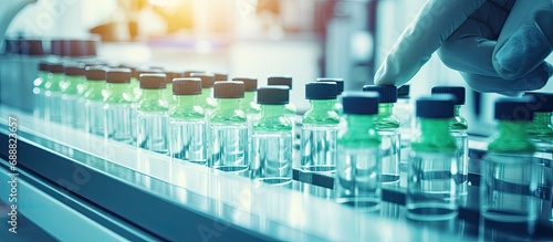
the black bottle cap near 360,103 length: 17 mm.
the glass vial near 510,167 end-to-end length: 59 mm.
the black bottle cap near 360,103 z-depth: 450 mm.
width of the glass vial near 510,167: 26 mm.
